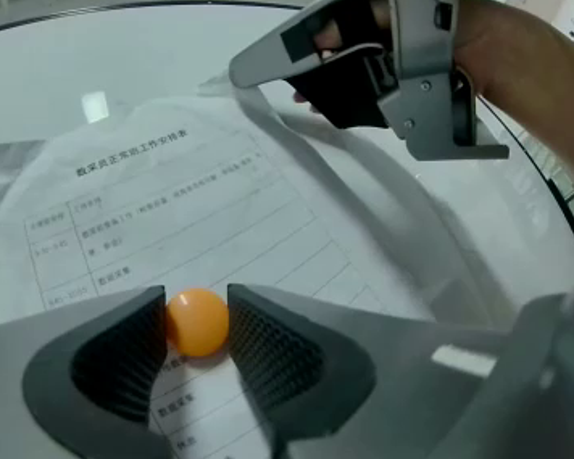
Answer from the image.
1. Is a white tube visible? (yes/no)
No
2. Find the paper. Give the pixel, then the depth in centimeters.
(155, 208), 12 cm
